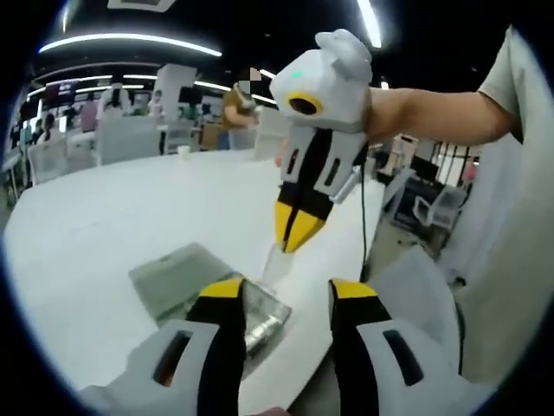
how far away is the point at (439,178) from the point at (168,132)
[A] 583 cm
[B] 1747 cm
[C] 1010 cm
A
How far from the camera would you say the point at (390,125) is?
[A] 16 cm
[B] 26 cm
A
From where this photo was taken, how far away is the point at (357,137)?
[A] 15 cm
[B] 21 cm
[C] 10 cm
A
Can you tell me whether the point at (325,105) or the point at (168,132) is closer to the camera?
[A] the point at (325,105)
[B] the point at (168,132)
A
Is the point at (422,273) in excess of 15 cm from the lens?
[A] No
[B] Yes
B
Between the point at (151,272) and the point at (439,178), what's closest to the camera?
[A] the point at (151,272)
[B] the point at (439,178)
A
